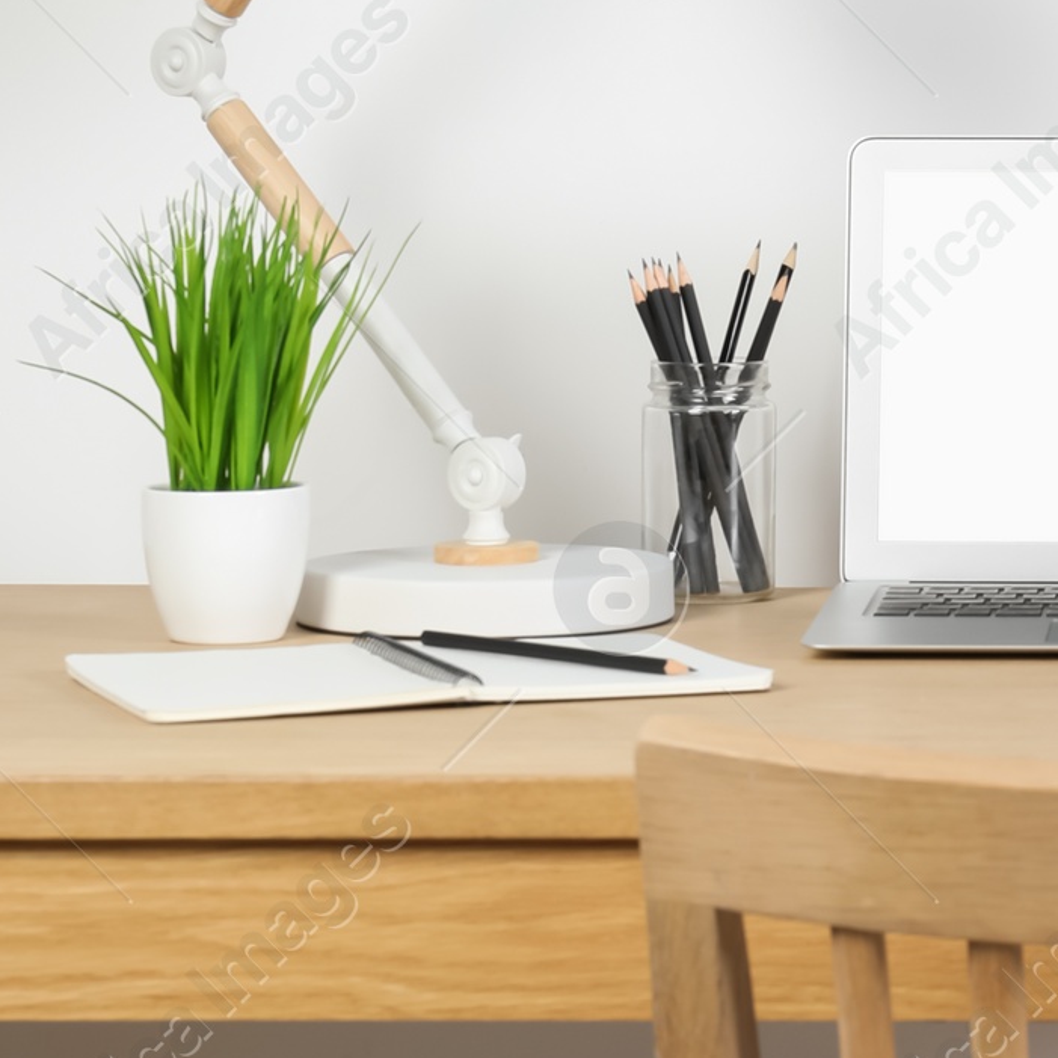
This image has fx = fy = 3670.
The true length of the open notebook located at column 365, row 679, not its pixel size, is 0.31 m.
